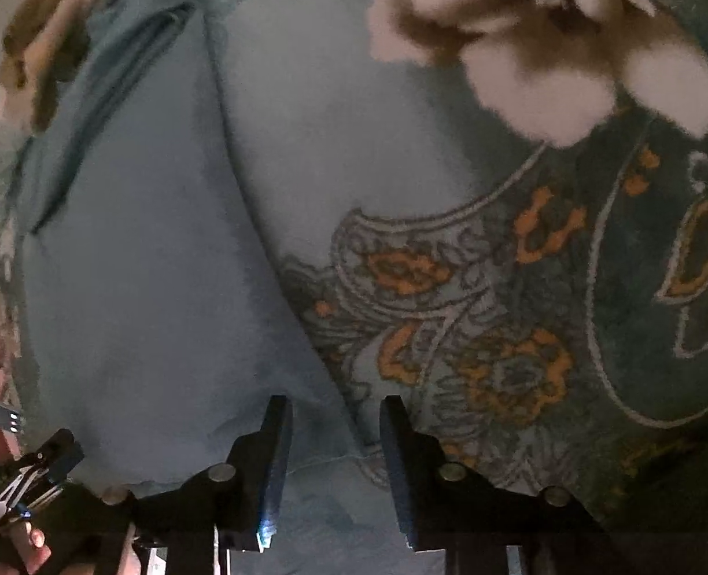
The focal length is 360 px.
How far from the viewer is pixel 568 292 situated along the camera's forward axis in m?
0.098

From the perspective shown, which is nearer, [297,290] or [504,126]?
[504,126]

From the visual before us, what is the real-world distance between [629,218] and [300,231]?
120mm

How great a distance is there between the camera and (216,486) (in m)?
0.070

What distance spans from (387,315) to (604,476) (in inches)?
4.03

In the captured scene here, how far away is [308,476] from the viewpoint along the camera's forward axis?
0.138 meters

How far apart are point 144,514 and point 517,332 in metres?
0.118

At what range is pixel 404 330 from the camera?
124 mm

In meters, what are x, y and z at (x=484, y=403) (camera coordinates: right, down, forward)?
(0.045, 0.039, 0.111)

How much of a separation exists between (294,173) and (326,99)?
0.110ft

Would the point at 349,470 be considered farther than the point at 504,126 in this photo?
Yes

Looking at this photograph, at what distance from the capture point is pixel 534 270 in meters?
0.103

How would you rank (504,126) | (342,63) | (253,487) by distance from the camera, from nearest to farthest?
(253,487)
(504,126)
(342,63)

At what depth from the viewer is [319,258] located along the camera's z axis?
0.444 ft

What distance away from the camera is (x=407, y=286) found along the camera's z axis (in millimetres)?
123

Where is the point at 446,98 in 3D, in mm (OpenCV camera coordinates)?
(33, -67, 110)

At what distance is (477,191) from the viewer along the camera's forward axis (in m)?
0.110

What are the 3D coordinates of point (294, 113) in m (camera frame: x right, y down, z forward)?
(-0.023, -0.073, 0.133)

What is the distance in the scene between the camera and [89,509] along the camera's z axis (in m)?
0.053

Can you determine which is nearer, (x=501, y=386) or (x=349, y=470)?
(x=501, y=386)

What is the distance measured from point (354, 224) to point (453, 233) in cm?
3.6

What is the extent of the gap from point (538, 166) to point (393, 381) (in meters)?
0.091

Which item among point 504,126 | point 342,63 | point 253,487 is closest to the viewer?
point 253,487
